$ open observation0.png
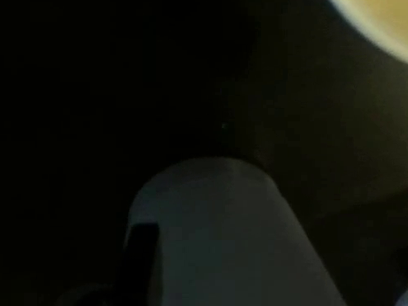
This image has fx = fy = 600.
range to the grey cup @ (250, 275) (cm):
16.2
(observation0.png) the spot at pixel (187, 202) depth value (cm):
19.8
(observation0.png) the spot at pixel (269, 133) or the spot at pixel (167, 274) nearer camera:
spot at pixel (167, 274)
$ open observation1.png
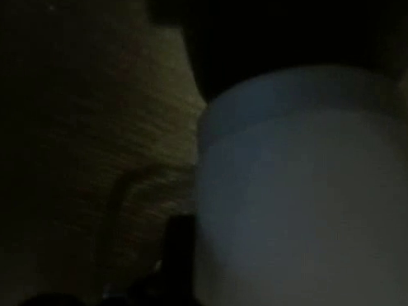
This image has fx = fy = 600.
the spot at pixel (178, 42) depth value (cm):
17.2
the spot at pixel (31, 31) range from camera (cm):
17.0
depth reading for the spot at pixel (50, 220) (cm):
25.3
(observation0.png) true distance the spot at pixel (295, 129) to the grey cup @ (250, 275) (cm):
7.6
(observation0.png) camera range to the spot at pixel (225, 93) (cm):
21.1
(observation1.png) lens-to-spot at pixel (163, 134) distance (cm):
20.5
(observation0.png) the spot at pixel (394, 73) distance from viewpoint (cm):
21.5
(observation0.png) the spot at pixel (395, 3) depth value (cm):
15.0
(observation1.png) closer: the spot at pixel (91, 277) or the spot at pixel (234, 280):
spot at pixel (234, 280)
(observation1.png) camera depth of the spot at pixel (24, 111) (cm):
19.8
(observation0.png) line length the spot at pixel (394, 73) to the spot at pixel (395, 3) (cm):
6.9
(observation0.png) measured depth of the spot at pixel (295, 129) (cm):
22.2
